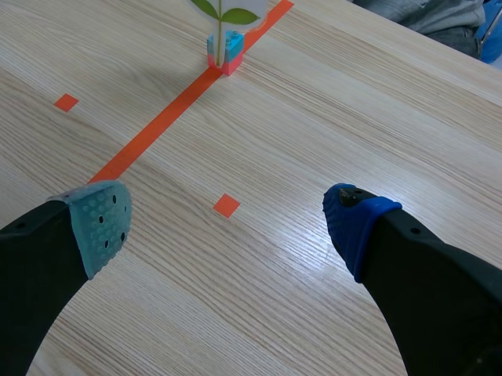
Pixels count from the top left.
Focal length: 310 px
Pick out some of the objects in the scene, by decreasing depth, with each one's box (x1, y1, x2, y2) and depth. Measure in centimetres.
blue and pink block: [207, 31, 244, 76]; 36.1 cm
orange tape square: [54, 93, 78, 112]; 34.3 cm
orange tape strip: [89, 0, 293, 183]; 31.8 cm
orange tape square: [213, 193, 240, 219]; 30.9 cm

